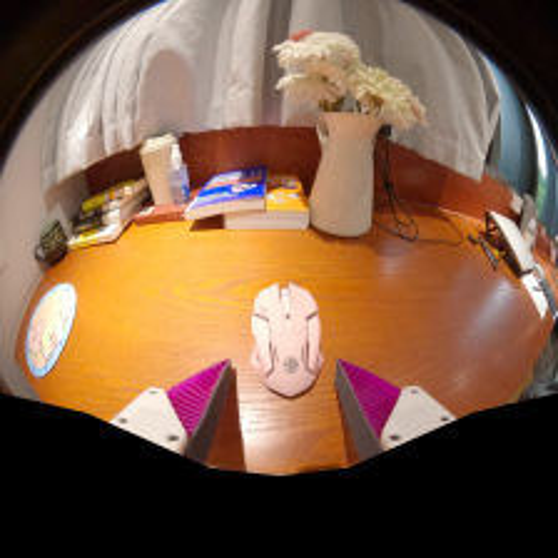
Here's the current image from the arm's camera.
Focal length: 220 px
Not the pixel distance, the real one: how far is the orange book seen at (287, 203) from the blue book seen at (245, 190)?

About 8.1 cm.

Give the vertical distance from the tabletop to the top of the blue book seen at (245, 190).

About 6.3 cm.

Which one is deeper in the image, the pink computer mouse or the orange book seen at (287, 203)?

The orange book.

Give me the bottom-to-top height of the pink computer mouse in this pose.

About 4.1 cm.

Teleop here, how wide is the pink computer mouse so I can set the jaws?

About 5.7 cm.

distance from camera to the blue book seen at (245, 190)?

About 37.5 cm.

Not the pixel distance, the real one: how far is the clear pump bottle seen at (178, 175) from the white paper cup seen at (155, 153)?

About 7.8 cm.

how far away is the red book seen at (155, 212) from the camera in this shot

About 40.1 cm.

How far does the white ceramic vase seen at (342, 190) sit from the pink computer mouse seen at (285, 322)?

About 24.7 cm.

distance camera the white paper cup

About 33.3 cm.

